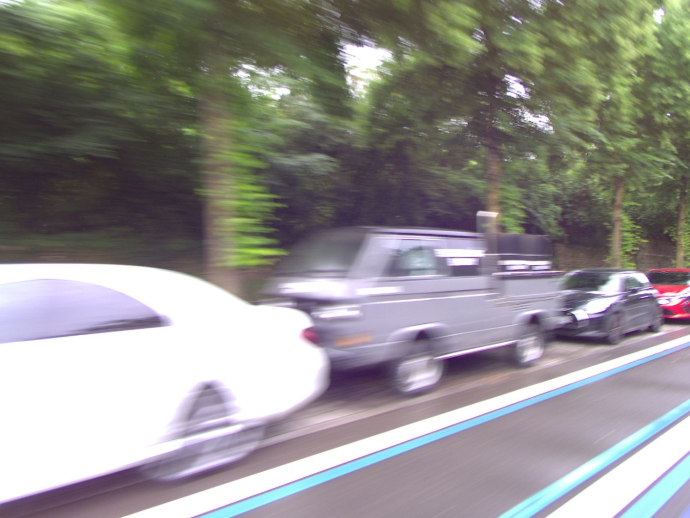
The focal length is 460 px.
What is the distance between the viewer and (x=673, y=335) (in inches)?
378

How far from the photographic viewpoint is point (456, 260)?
5.69 m

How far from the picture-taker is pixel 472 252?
231 inches

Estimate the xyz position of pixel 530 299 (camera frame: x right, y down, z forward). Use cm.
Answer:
(272, 58, 665)

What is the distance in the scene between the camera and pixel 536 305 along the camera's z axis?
6.72 meters

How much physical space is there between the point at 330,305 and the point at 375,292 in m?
0.51

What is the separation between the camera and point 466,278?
18.8 ft

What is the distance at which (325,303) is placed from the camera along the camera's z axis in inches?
192

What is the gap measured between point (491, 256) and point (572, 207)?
71.0 feet

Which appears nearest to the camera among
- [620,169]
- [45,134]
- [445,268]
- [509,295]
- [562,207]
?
[445,268]

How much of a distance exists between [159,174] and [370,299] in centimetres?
953

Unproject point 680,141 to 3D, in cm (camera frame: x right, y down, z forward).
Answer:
(1477, -498, 1995)

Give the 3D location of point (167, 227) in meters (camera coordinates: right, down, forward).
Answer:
(-5.18, -0.89, 13.52)

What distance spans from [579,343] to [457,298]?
444cm

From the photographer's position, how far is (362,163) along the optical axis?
55.0 ft

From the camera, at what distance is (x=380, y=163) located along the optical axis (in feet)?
56.5

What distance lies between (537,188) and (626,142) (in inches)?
332

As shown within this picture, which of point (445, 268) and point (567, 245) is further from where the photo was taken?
point (567, 245)

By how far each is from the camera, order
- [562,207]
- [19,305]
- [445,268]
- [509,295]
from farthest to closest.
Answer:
[562,207], [509,295], [445,268], [19,305]

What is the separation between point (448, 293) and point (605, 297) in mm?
4928

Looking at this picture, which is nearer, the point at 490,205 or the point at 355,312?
the point at 355,312

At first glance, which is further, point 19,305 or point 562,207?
point 562,207

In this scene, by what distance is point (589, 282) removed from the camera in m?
10.9
